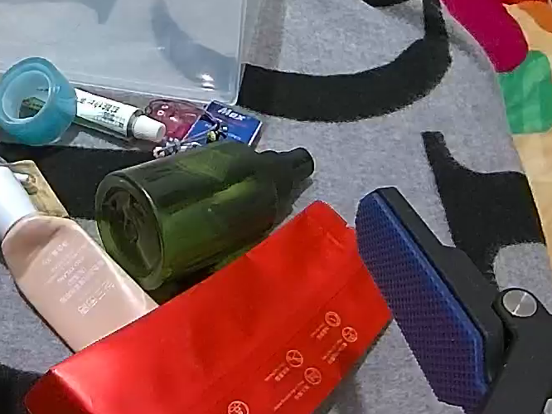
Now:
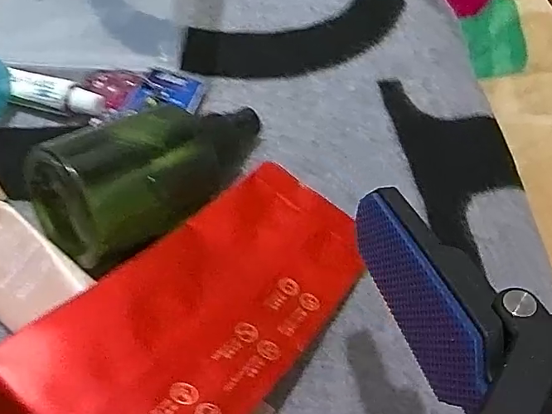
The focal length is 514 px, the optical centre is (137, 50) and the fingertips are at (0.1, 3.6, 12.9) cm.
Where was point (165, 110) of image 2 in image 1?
[227, 145]
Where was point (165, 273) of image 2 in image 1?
[224, 300]
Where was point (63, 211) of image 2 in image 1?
[130, 234]
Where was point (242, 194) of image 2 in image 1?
[295, 231]
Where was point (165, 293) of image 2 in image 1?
[224, 318]
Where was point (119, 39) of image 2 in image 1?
[180, 69]
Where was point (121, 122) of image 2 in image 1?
[186, 153]
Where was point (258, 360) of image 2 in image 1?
[304, 385]
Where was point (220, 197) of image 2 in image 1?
[275, 233]
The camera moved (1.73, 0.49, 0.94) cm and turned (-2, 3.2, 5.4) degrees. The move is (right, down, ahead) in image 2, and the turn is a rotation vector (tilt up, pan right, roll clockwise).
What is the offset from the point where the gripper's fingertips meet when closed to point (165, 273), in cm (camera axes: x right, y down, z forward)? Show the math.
Same point in image 1: (224, 300)
Lens distortion: too large to triangulate
Estimated depth ~ 13.2 cm
Right of the camera ~ 0.8 cm
Down from the camera ~ 6.1 cm
From the fingertips = (right, down, depth) - fingertips = (0.8, 6.1, 13.2) - (0.1, 3.6, 12.9) = (0.7, 2.5, 0.3) cm
Would the fingertips close on that exact spot? no
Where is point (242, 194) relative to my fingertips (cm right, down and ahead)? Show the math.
Same point in image 1: (295, 231)
Lens distortion: too large to triangulate
Estimated depth ~ 16.3 cm
Right of the camera ~ 3.5 cm
Down from the camera ~ 4.8 cm
From the fingertips = (right, down, depth) - fingertips = (3.5, 4.8, 16.3) - (0.1, 3.6, 12.9) = (3.4, 1.2, 3.4) cm
Would the fingertips close on that exact spot? no
